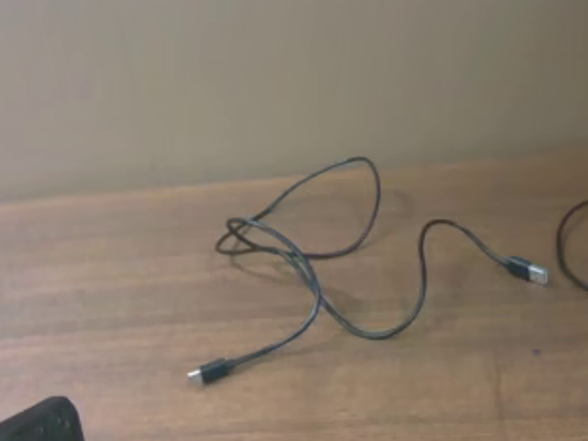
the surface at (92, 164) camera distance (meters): 0.671
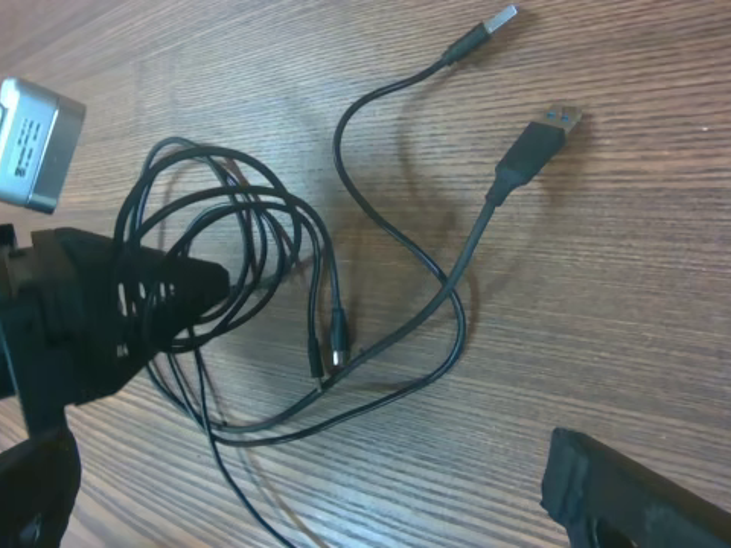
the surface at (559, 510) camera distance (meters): 0.095
